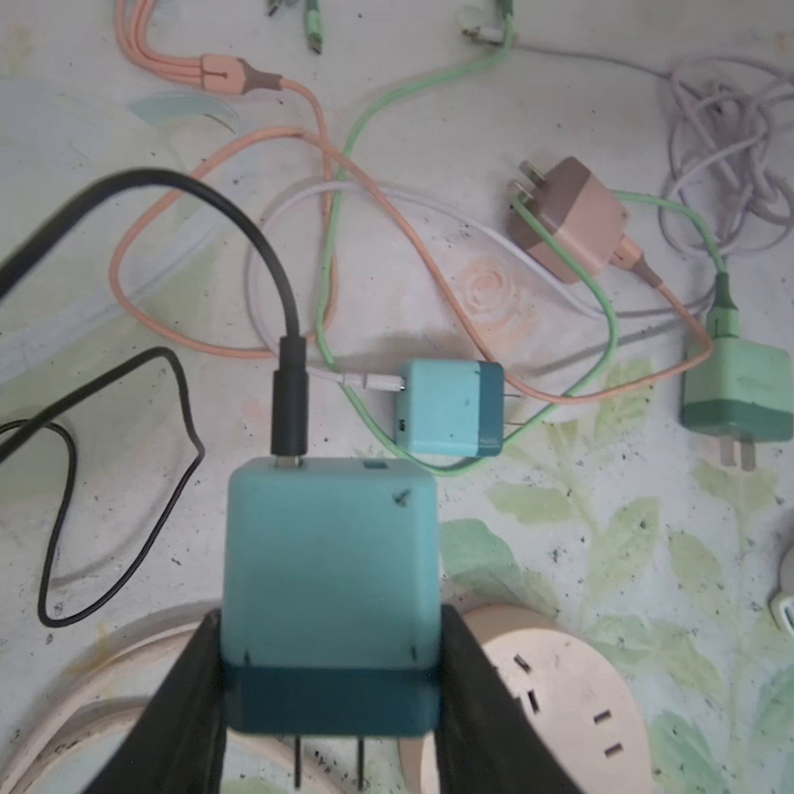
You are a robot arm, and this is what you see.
(1) To help a person at the camera spot the round pink socket seen at (x=561, y=689), should I tell them it's right or left of the teal charger seen at (x=329, y=585)?
(1) right (2) left
Solution: (1) right
(2) In a nearest-first ordering of the teal charger seen at (x=329, y=585) and the round pink socket seen at (x=561, y=689) by distance from the camera, would placing the round pink socket seen at (x=561, y=689) second be wrong or correct?
(1) correct (2) wrong
Solution: (1) correct
(3) To nest the teal charger seen at (x=329, y=585) onto the round pink socket seen at (x=561, y=689), which horizontal direction must the teal charger seen at (x=329, y=585) move as the camera sees it: right or left?
(1) right (2) left
Solution: (1) right
(4) If someone denied that the round pink socket seen at (x=561, y=689) is nearer the camera than the teal charger seen at (x=329, y=585), would they be wrong or right?
(1) right (2) wrong
Solution: (1) right
